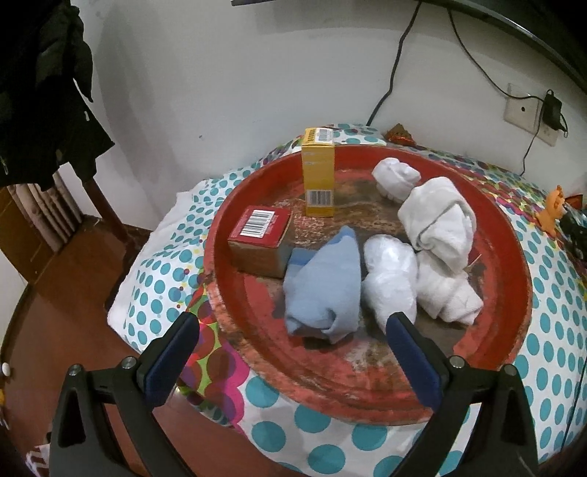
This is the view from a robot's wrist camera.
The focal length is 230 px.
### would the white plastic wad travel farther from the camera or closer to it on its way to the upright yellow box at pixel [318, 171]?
farther

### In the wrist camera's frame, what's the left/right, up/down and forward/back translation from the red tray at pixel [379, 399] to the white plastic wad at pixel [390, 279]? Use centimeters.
0.7 to the right, 8.2 up, 2.1 forward

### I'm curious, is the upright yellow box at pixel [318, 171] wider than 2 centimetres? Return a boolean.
true

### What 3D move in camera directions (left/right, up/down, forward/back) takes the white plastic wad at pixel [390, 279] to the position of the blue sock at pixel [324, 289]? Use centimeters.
4.7 to the left, 0.4 down, 0.8 back

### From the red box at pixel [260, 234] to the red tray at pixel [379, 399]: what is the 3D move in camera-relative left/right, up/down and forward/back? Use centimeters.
8.4 to the right, 11.3 down, 5.5 back

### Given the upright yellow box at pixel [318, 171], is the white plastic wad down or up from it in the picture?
down

